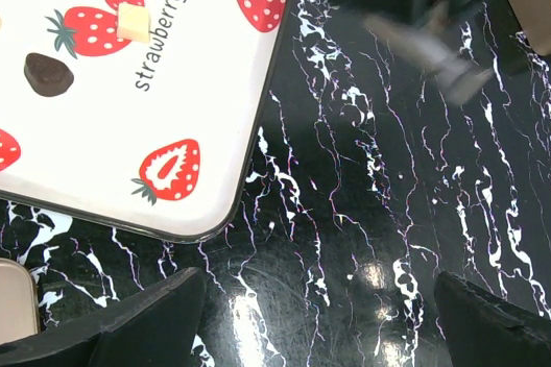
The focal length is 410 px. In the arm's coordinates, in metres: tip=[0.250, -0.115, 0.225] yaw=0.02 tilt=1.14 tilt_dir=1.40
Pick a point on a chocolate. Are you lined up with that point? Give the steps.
Chocolate: pixel (48, 76)
Spot straight below the gripper: (223, 305)
Error right in the image ≈ -0.150 m
Error up in the image ≈ 0.169 m
Image right, in the arm's axes = (cos(yaw), sin(yaw)) = (cos(0.02), sin(0.02)) = (1.000, 0.020)
Image up, in the arm's axes = (-sin(yaw), cos(yaw)) = (-0.020, 1.000)
Move = error right · image right + error up · image up = -0.150 · (1.000, 0.020) + 0.169 · (-0.020, 1.000) = (-0.153, 0.166) m
Goal = tip + move = (0.250, -0.115) + (-0.153, 0.166) = (0.097, 0.051) m
Distance to move = √((-0.153)² + 0.166²) = 0.226 m
Lined up (within 0.02 m)? 0.226 ≥ 0.02, so no
